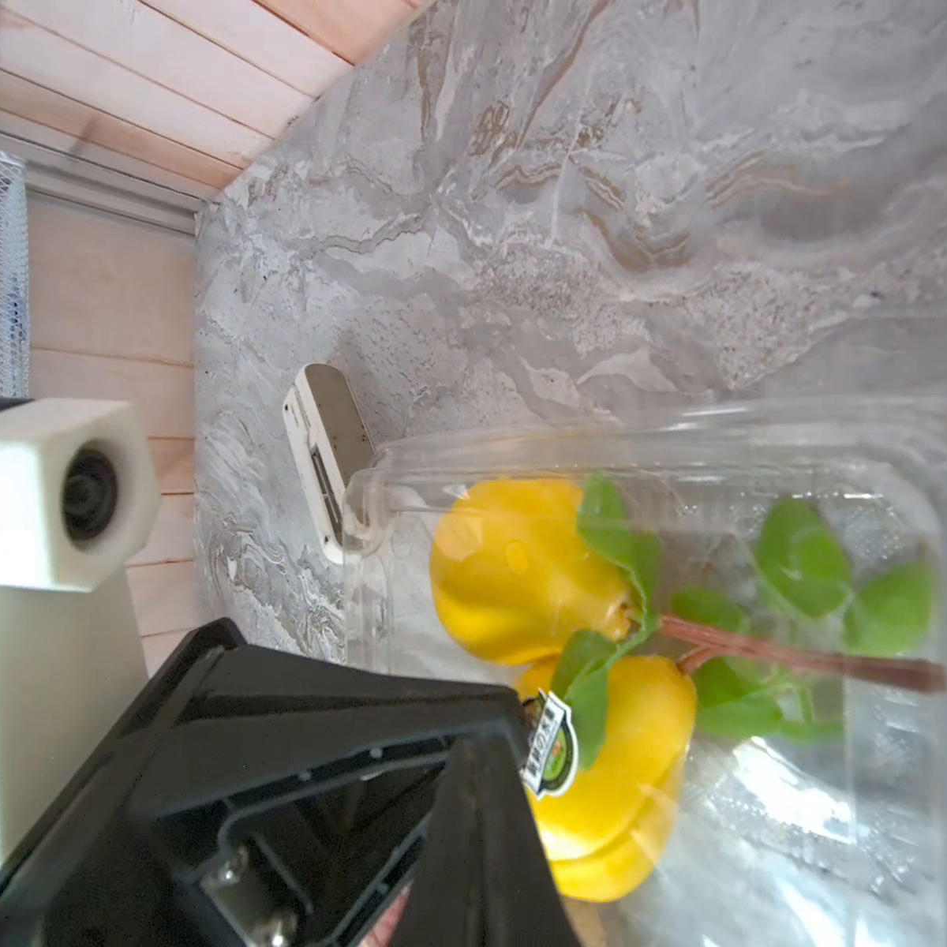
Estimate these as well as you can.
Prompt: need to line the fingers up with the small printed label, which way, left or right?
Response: Right

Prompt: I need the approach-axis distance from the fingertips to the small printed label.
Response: About 1.6 centimetres

